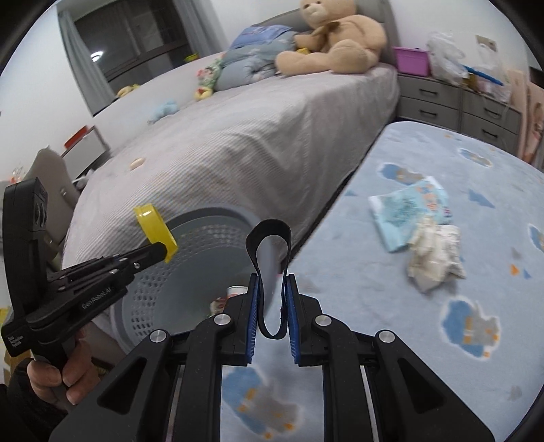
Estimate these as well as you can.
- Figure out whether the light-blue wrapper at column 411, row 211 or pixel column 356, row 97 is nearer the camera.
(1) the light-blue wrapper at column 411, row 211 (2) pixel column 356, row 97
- 1
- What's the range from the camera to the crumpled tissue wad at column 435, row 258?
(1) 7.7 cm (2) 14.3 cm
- 2
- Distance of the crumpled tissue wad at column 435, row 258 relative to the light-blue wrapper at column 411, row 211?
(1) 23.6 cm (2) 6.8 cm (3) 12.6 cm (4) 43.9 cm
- 2
